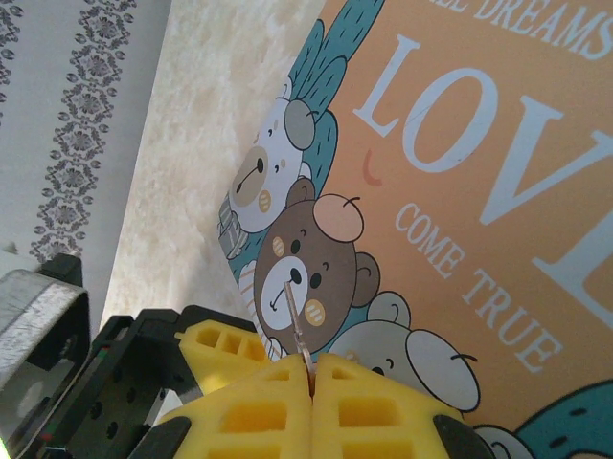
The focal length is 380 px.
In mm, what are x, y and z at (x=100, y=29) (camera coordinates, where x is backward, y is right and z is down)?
(-578, -321, -318)

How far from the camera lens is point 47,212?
585 millimetres

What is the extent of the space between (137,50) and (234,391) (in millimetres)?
688

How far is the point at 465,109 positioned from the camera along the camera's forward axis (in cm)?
8.3

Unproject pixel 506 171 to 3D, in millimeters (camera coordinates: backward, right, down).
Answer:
(-73, 39, -12)

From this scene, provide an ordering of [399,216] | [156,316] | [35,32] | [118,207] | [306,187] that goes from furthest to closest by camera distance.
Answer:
1. [118,207]
2. [35,32]
3. [156,316]
4. [306,187]
5. [399,216]

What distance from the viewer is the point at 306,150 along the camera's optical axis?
0.414 ft

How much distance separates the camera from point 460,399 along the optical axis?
71mm

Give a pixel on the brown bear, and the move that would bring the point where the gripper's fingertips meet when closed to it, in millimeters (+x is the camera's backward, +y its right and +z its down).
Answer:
[302, 277], offset (-24, -2, -22)

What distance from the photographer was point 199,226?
361mm

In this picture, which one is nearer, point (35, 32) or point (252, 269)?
point (252, 269)

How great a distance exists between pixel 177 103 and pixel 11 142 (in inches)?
10.98

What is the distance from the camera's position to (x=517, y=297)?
6.7 cm

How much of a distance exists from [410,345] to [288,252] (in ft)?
0.18

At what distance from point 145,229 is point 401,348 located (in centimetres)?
46.9

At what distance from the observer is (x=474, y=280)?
0.07m

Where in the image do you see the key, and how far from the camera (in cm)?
(295,320), 11.1 cm

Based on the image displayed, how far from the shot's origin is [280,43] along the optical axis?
298 mm

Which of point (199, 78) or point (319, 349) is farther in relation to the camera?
point (199, 78)
